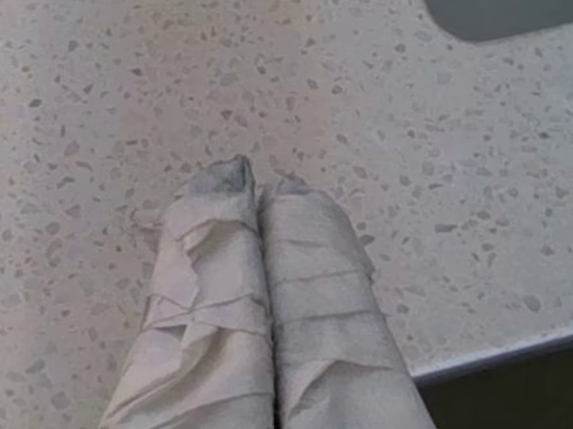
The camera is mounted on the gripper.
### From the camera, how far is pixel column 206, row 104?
26.8 cm

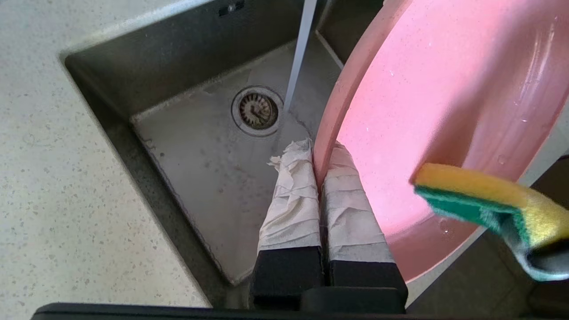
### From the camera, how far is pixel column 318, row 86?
65.9 cm

